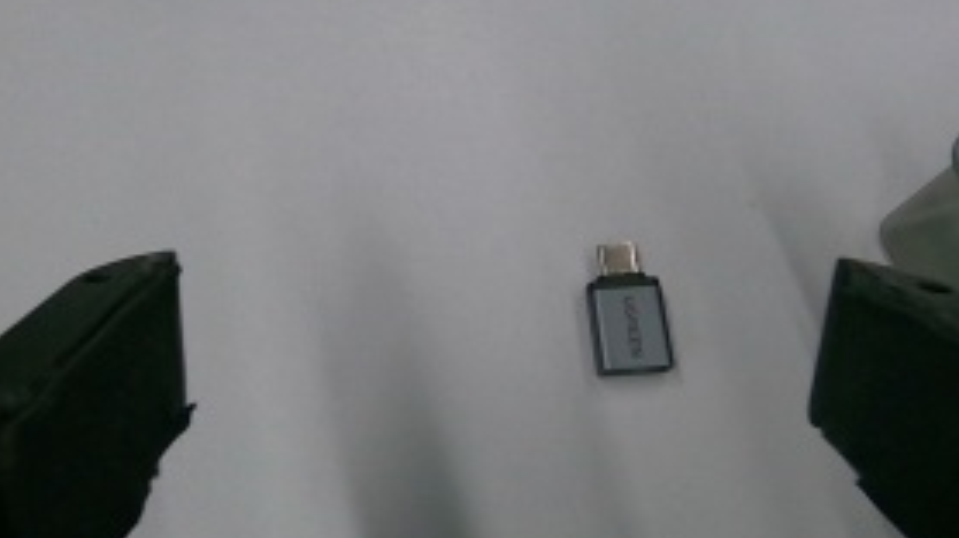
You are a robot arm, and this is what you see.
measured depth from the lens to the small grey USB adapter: 5.8 in
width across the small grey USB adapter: 0.6 in
